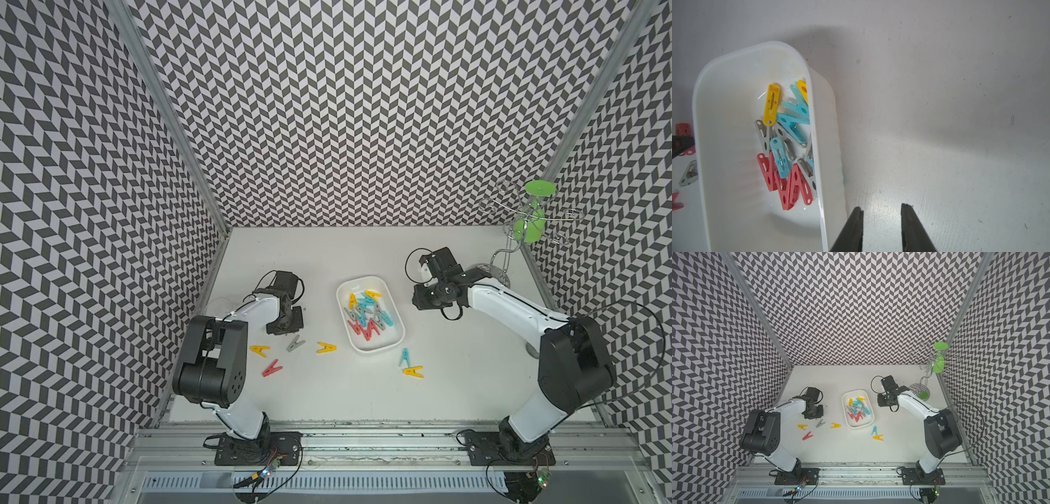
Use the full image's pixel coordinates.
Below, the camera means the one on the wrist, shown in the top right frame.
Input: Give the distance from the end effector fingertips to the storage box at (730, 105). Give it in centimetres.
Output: 22.7 cm.
